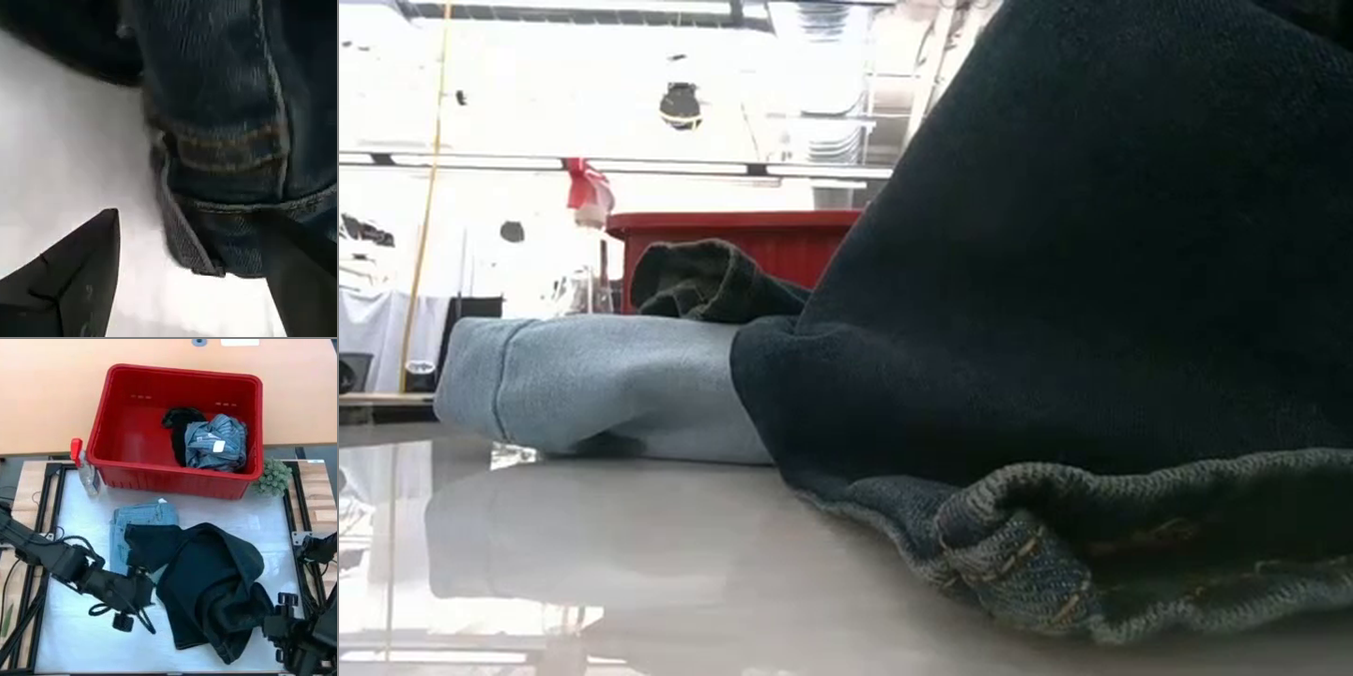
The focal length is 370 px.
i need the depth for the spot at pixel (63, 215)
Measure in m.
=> 0.169 m
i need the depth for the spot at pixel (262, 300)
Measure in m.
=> 0.198 m
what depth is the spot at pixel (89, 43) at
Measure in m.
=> 0.158 m
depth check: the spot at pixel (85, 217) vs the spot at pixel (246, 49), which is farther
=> The spot at pixel (85, 217)
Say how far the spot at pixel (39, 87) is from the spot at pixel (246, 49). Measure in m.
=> 0.097 m
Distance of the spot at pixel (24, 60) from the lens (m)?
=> 0.156 m
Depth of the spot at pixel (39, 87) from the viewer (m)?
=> 0.159 m
